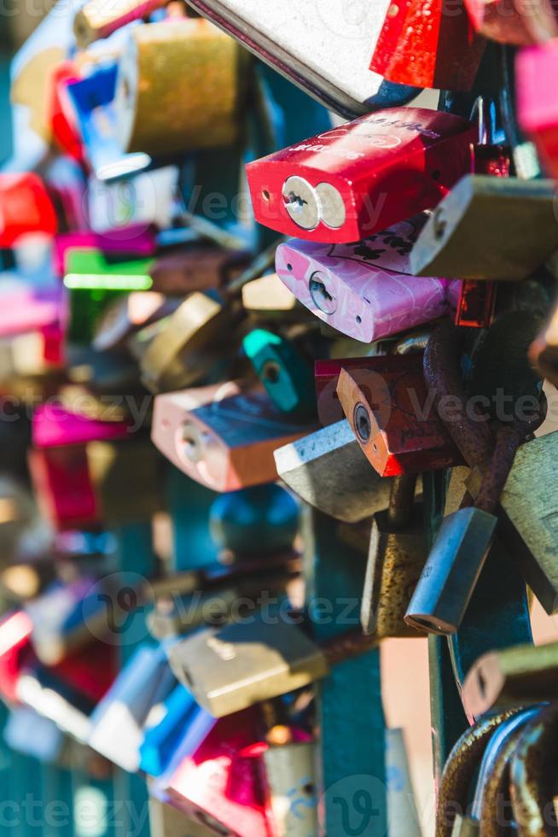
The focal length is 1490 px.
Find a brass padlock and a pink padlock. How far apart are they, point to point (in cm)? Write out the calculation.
Brass padlock: pixel (394, 563), depth ≈ 32.1 cm
Pink padlock: pixel (364, 283), depth ≈ 29.9 cm
Offset across the image ≈ 5.9 cm
Depth offset = 32.1 - 29.9 = 2.2 cm
Total distance = sqrt(offset across the image^2 + depth offset^2) = sqrt(5.9^2 + 2.2^2) = 6.3 cm
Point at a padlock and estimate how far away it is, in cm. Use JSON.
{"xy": [361, 174], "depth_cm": 28.3}
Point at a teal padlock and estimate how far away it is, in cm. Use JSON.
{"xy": [281, 371], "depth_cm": 36.8}
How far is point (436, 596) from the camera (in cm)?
26.4
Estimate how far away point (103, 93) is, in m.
0.45
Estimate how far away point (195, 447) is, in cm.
38.1
